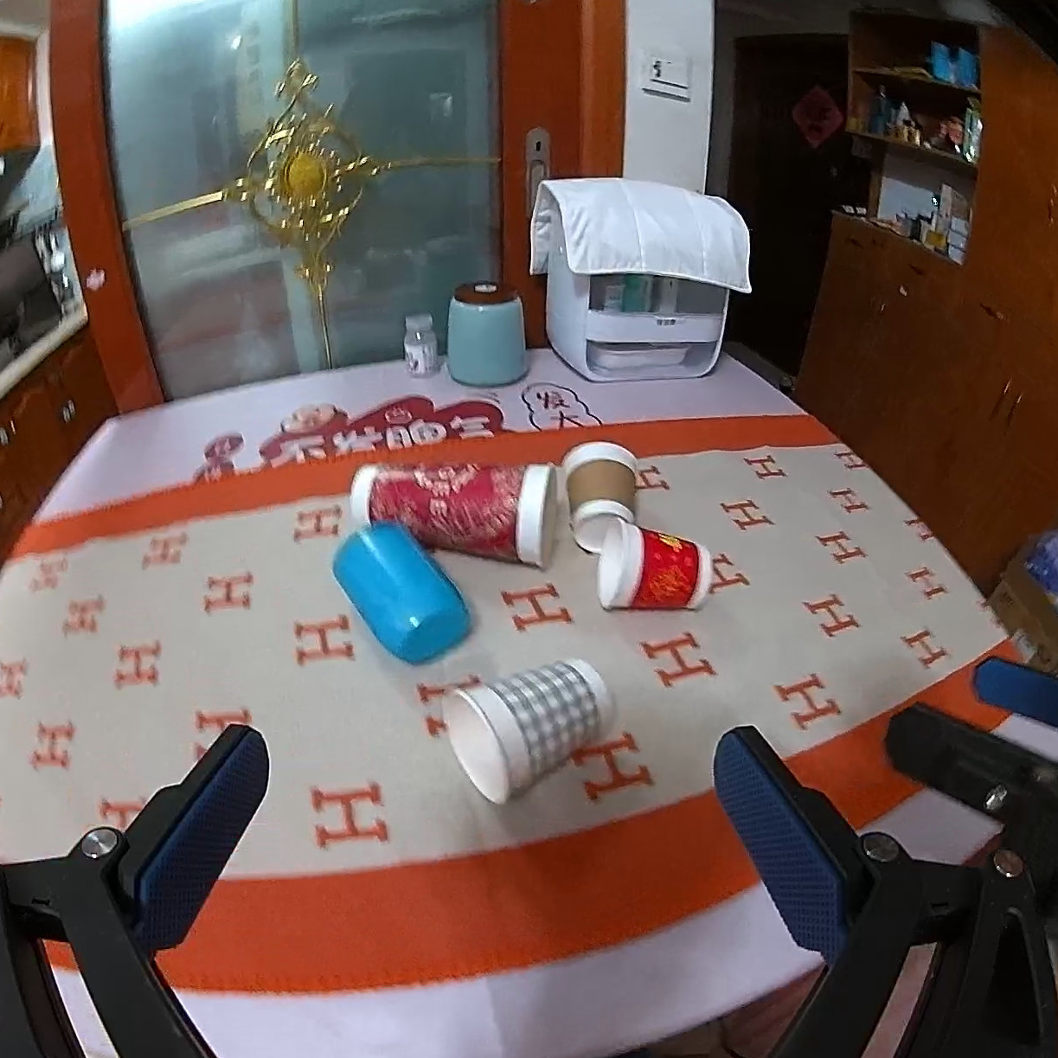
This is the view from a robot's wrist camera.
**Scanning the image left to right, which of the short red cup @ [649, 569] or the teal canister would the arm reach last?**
the short red cup

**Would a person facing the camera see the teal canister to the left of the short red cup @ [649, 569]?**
no

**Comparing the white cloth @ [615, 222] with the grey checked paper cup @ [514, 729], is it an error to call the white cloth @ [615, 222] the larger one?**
no

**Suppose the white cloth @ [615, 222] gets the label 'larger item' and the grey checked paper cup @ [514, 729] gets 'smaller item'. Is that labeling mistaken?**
no

